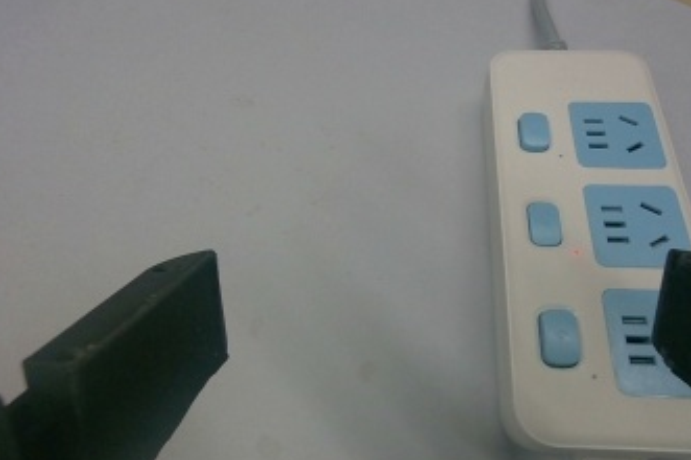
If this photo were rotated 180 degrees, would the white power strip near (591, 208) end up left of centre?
yes
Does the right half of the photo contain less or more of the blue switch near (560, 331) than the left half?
more
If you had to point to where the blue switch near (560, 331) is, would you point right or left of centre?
right
